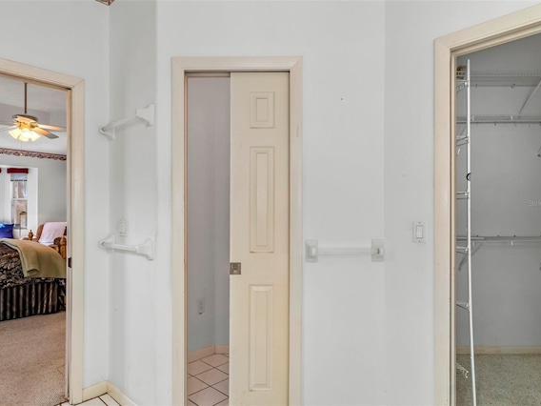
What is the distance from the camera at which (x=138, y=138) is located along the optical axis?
1958 millimetres

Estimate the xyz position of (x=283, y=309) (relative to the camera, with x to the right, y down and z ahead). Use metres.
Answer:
(0.07, 0.60, 1.93)

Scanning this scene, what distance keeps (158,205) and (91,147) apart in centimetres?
70

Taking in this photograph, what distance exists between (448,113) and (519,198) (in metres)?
1.73

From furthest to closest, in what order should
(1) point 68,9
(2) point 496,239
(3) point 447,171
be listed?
(2) point 496,239
(1) point 68,9
(3) point 447,171

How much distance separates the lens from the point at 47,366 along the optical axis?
8.53 ft

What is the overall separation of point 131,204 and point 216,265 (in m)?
1.07

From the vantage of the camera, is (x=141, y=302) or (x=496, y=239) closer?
(x=141, y=302)

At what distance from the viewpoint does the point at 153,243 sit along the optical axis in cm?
188

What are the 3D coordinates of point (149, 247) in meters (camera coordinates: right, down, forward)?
(-0.68, 0.25, 1.87)

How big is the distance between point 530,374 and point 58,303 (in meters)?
4.75

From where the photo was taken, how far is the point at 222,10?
72.2 inches

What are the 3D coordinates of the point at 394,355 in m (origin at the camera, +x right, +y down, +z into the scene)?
(0.65, 0.80, 1.82)

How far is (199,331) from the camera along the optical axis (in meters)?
2.77

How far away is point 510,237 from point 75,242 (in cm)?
326

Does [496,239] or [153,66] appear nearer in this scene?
[153,66]

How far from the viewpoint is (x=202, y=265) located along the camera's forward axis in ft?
9.19

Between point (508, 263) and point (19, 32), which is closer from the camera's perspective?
point (19, 32)

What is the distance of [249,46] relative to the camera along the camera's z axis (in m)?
1.84

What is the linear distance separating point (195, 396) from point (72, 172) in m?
1.66

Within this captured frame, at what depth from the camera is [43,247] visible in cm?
410

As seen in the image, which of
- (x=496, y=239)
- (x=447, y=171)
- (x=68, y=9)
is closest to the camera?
(x=447, y=171)

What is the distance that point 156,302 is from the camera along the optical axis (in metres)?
1.86
